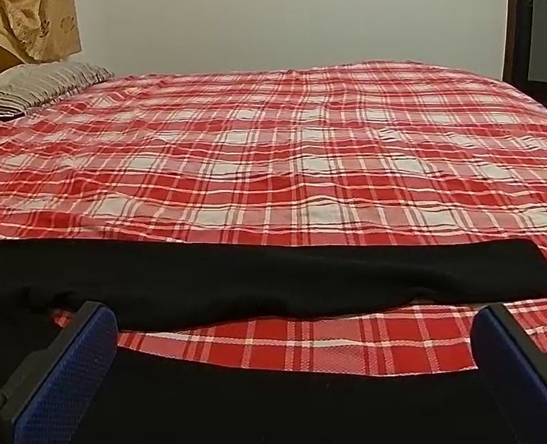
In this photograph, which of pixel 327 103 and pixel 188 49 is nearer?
pixel 327 103

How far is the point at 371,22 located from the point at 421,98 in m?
1.337

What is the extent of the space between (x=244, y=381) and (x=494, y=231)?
39.5cm

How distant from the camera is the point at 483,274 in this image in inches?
17.41

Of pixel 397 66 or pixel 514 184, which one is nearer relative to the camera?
pixel 514 184

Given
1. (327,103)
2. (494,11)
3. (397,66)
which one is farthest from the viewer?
(494,11)

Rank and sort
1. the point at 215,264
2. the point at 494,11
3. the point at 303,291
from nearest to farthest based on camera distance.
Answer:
the point at 303,291 < the point at 215,264 < the point at 494,11

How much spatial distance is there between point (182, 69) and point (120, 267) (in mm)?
2157

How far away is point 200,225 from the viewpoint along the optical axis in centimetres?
60.1

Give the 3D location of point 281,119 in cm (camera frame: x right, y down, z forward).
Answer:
(2.0, -24.9, 102.0)

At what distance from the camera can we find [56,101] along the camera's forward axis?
4.342 ft

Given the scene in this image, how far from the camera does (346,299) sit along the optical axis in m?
0.438

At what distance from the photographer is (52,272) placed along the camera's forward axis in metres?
0.482

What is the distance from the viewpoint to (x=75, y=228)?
1.938ft

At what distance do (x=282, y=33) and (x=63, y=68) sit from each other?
1.302m

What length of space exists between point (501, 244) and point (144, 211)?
0.509 metres

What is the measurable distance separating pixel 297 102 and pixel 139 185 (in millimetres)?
590

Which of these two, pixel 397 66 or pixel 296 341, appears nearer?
pixel 296 341

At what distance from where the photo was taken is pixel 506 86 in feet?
4.216

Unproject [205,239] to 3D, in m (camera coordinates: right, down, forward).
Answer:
(-0.092, 0.024, 0.573)

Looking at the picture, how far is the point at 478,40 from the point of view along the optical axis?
2.217 metres

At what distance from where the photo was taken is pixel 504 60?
2.256 meters

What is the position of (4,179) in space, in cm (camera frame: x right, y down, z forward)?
(-55.8, -7.5, 76.0)
